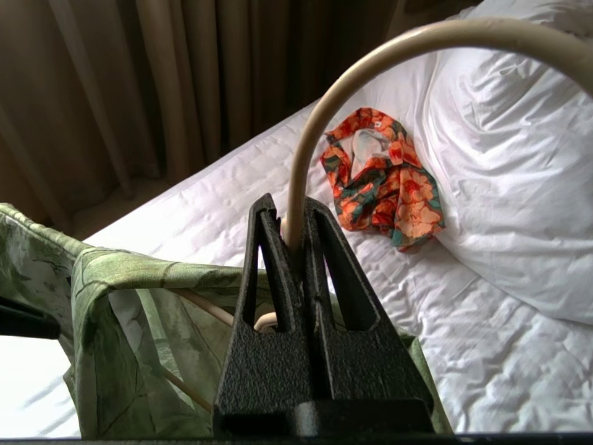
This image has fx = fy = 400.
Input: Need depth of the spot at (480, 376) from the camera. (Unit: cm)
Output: 79.2cm
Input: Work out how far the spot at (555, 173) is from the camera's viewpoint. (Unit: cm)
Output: 79.5cm
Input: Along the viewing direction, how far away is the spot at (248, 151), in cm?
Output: 113.7cm
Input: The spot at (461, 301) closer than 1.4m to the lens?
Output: yes
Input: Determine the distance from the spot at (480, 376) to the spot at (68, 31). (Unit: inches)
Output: 65.3in
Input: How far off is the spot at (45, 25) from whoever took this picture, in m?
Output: 1.351m
